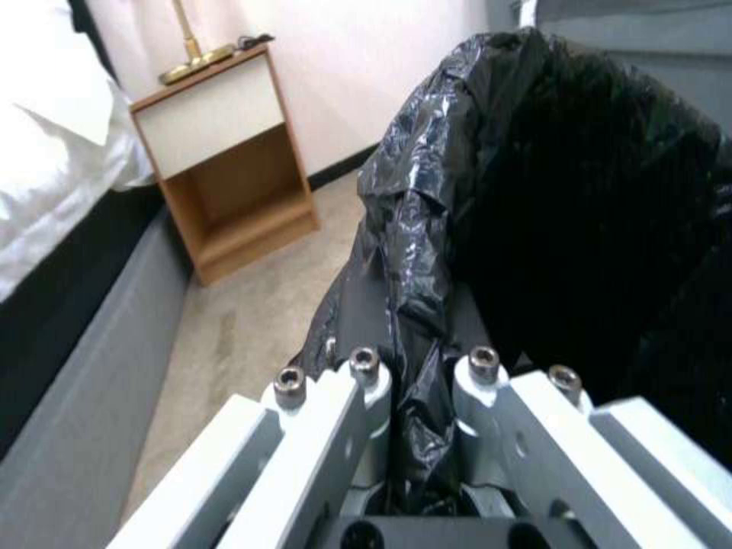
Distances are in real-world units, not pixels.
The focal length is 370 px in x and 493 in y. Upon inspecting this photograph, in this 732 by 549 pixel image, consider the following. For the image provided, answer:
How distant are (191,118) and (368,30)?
68.8cm

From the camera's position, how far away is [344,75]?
1391 mm

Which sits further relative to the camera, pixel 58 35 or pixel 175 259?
pixel 175 259

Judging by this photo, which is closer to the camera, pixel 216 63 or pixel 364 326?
pixel 364 326

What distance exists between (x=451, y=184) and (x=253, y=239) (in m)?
1.147

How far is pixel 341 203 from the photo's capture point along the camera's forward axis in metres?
1.322

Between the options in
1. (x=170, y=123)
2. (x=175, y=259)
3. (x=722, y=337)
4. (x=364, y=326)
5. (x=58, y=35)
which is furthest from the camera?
(x=175, y=259)

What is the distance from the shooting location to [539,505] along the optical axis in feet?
0.240

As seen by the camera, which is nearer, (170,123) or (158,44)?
(170,123)

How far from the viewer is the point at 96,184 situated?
0.809 meters

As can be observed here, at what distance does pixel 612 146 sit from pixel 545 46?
0.205ft

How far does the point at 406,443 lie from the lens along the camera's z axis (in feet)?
0.292

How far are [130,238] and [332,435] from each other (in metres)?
1.124

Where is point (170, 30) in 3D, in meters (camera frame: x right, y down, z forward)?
(-0.638, -0.597, 1.204)

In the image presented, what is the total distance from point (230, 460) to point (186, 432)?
0.762 m

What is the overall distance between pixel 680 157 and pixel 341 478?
0.622ft

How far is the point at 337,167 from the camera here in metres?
1.499

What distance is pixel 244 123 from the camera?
3.483 ft

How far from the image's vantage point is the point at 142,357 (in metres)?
0.815

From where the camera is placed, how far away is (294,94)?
4.508 ft

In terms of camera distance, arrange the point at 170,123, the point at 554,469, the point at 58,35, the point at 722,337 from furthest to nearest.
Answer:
the point at 170,123, the point at 58,35, the point at 722,337, the point at 554,469

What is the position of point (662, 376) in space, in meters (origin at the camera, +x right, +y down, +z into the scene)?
(0.165, 0.043, 0.204)

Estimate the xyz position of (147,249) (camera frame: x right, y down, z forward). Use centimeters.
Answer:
(-59.1, -4.9, 100.2)
